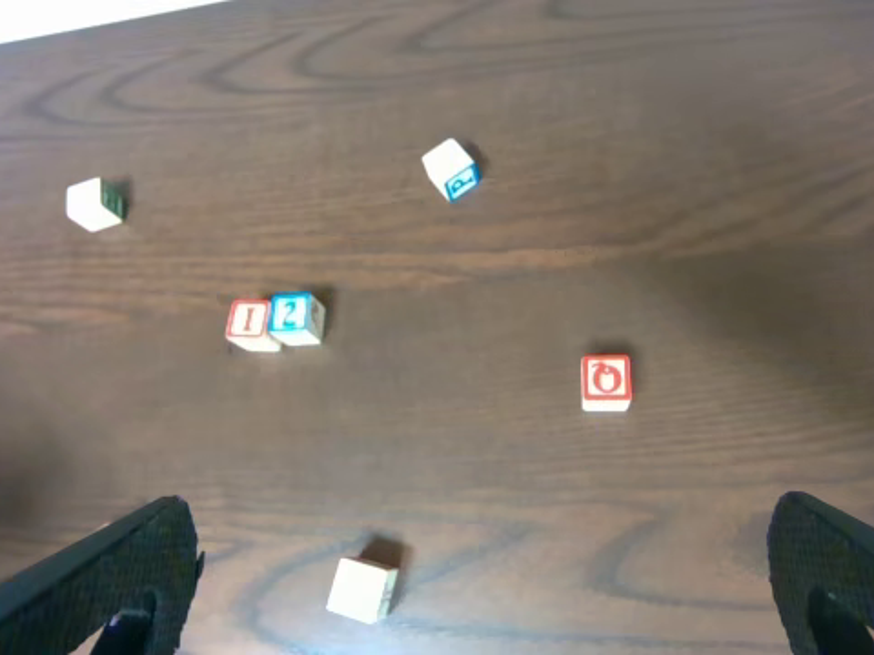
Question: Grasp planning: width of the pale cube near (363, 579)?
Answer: 3.5 centimetres

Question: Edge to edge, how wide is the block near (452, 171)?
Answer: 3.5 centimetres

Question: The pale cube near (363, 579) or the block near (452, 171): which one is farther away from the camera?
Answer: the block

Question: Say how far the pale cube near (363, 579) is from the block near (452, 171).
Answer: 29.2 centimetres

